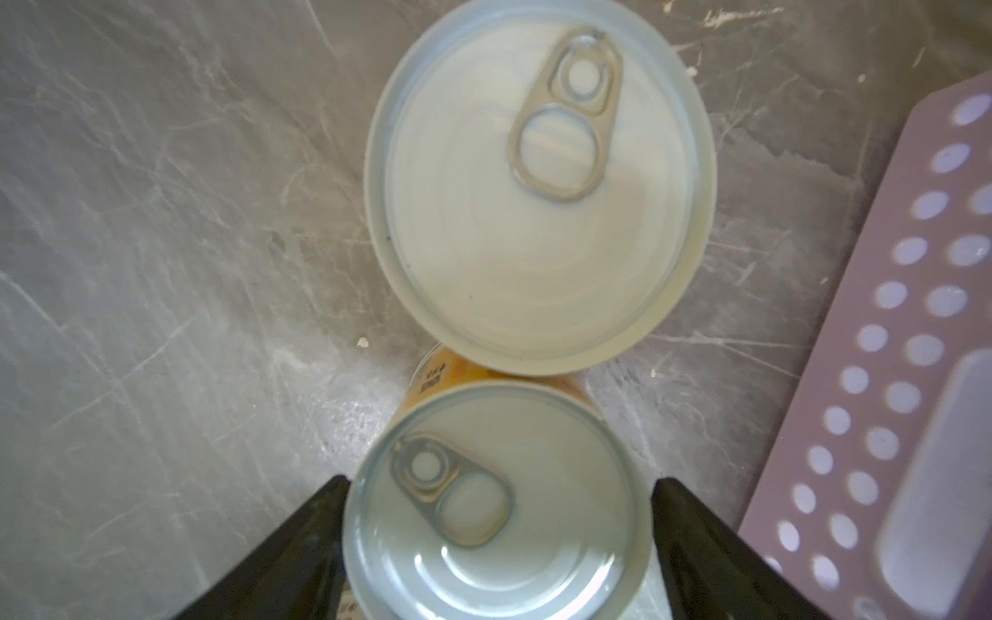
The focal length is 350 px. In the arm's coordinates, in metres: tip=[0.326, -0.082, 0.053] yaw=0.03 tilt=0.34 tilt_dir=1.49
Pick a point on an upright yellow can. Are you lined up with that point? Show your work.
Upright yellow can: at (495, 537)
Going straight down, the gripper lands at: (498, 496)
Offset right in the image ~ -0.002 m
Offset up in the image ~ -0.004 m
Image right, in the arm's axes = (cos(yaw), sin(yaw)) = (cos(0.03), sin(0.03)) = (1.000, 0.030)
Image up, in the arm's axes = (-sin(yaw), cos(yaw)) = (-0.030, 1.000)
Move = offset right * image right + offset up * image up = -0.002 * (1.000, 0.030) + (-0.004) * (-0.030, 1.000) = (-0.002, -0.004) m
Target = tip + move = (0.326, -0.082) + (-0.002, -0.004) = (0.324, -0.086) m
Distance to move = sqrt((-0.002)**2 + (-0.004)**2) = 0.004 m
Lined up (within 0.02 m)? 0.004 < 0.02, so yes
